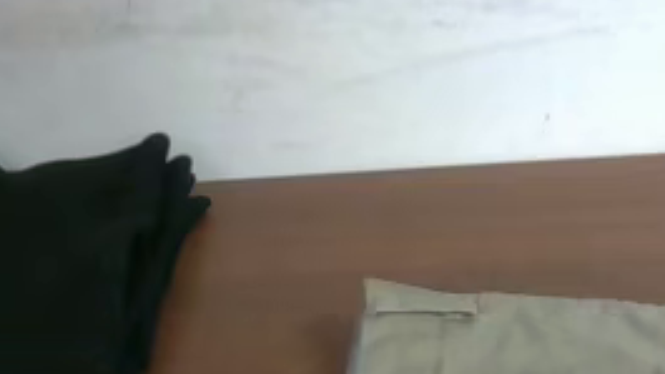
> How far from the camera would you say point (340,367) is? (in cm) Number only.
40.8
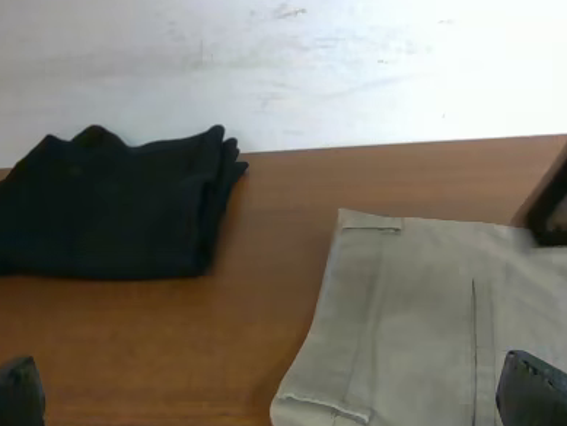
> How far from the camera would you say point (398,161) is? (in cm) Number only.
57.0
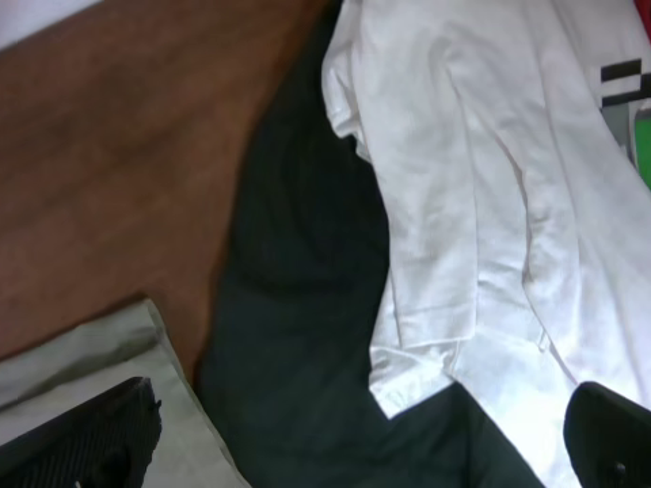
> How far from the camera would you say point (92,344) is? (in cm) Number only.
28.6
